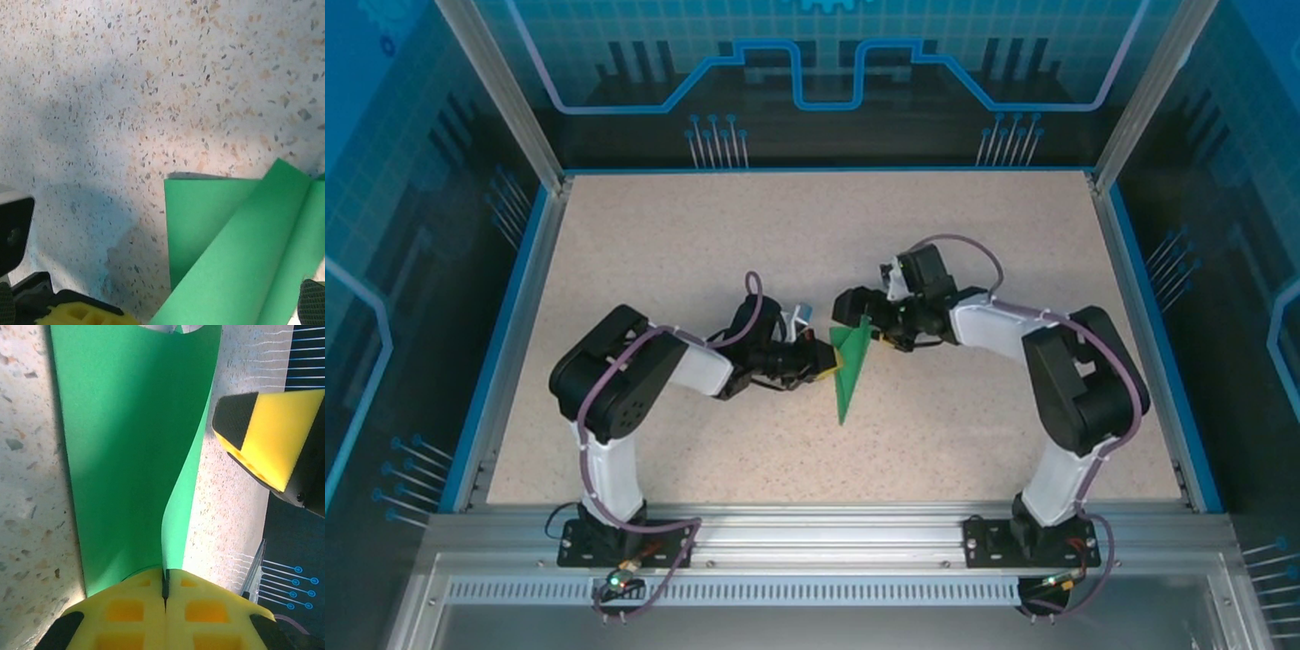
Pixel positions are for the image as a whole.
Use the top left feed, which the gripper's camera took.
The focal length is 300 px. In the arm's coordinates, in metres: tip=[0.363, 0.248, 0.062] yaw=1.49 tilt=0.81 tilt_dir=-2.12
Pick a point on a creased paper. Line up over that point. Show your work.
Creased paper: pixel (250, 252)
Going straight down, the gripper lands at: (209, 268)
Offset right in the picture ≈ 0.012 m
Offset up in the picture ≈ 0.007 m
Picture right, in the arm's axes = (cos(yaw), sin(yaw)) = (cos(1.49), sin(1.49)) = (0.081, 0.997)
Picture up, in the arm's axes = (-sin(yaw), cos(yaw)) = (-0.997, 0.081)
Move = offset right * picture right + offset up * picture up = 0.012 * (0.081, 0.997) + 0.007 * (-0.997, 0.081) = (-0.006, 0.013) m
Target = tip + move = (0.363, 0.248) + (-0.006, 0.013) = (0.357, 0.261) m
Distance to move = sqrt((-0.006)^2 + 0.013^2) = 0.014 m
Lined up before moving (within 0.02 m)? 0.014 < 0.02, so yes
